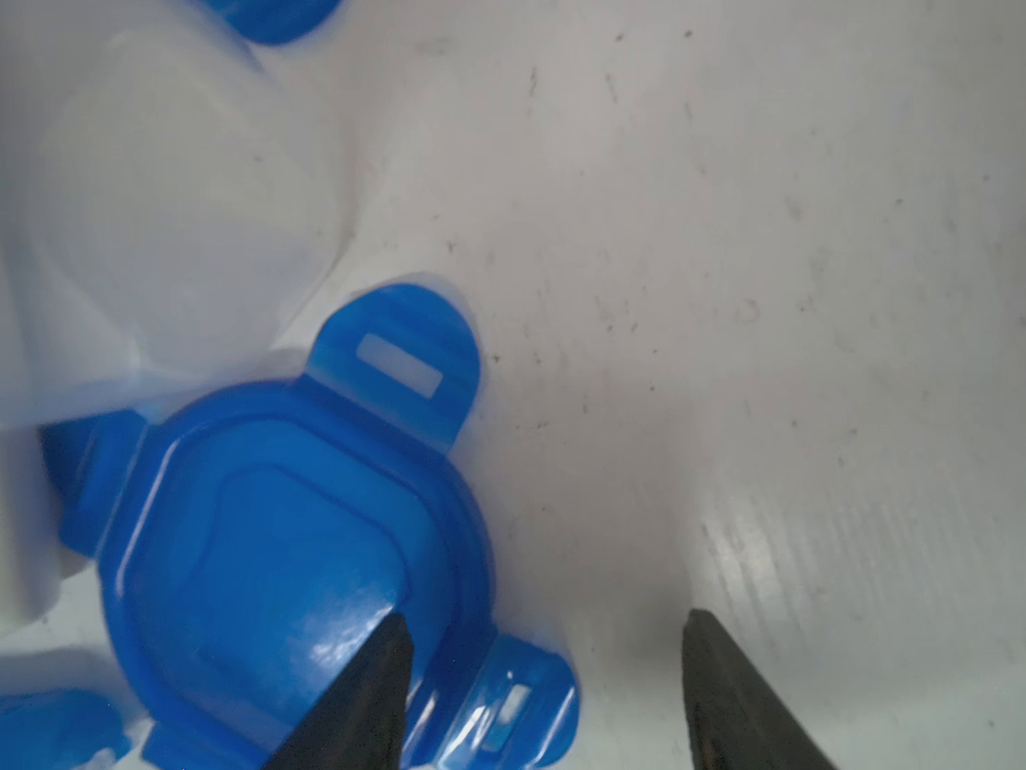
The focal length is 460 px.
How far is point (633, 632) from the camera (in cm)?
9.8
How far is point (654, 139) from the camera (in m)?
0.090
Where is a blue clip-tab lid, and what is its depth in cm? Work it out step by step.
Position in the image: (290, 554)
Opposite edges: (109, 628), (482, 520)
Apparent size = √((482 − 109)² + (628 − 520)²) = 388 px
Physical size ≈ 8.1 cm
Distance from the camera = focal length × physical size ÷ apparent size = 460 × 8.1 ÷ 388 = 9.6 cm
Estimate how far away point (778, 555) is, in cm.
9.4
